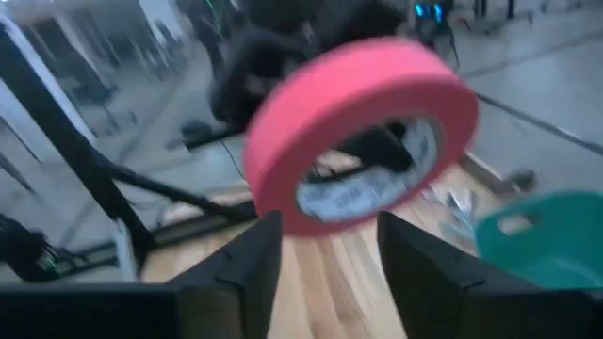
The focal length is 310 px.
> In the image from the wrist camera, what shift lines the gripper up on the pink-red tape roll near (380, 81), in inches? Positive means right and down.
0.7, -1.9
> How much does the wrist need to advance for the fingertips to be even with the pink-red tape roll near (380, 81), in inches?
0.7
